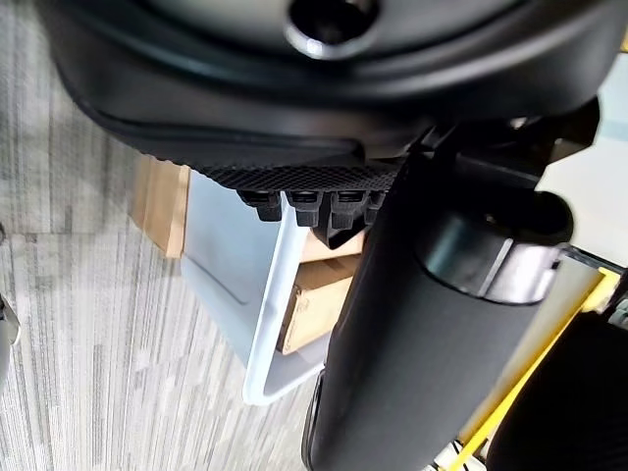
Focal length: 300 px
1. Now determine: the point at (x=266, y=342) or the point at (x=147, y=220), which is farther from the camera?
The point at (x=147, y=220).
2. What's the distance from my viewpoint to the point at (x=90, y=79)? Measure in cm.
4.3 cm.
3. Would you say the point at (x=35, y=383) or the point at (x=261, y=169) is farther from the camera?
The point at (x=35, y=383).
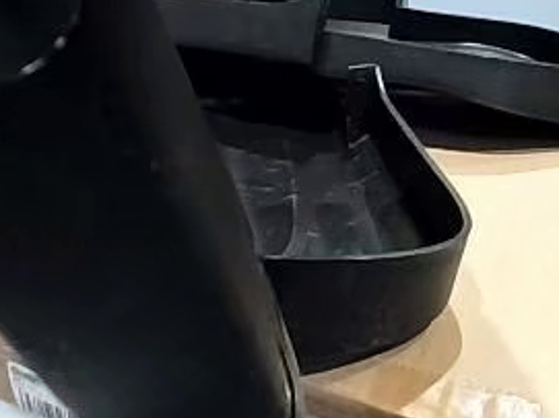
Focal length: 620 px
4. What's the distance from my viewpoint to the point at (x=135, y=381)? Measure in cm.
7.5 cm.
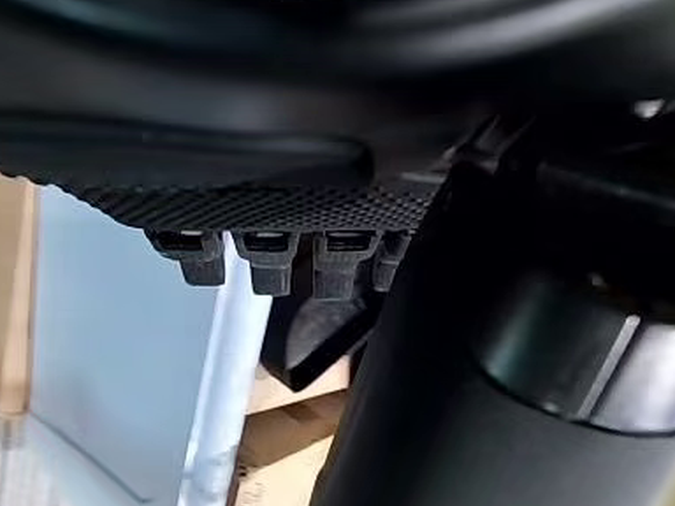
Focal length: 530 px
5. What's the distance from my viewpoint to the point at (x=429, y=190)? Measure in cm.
8.6 cm.
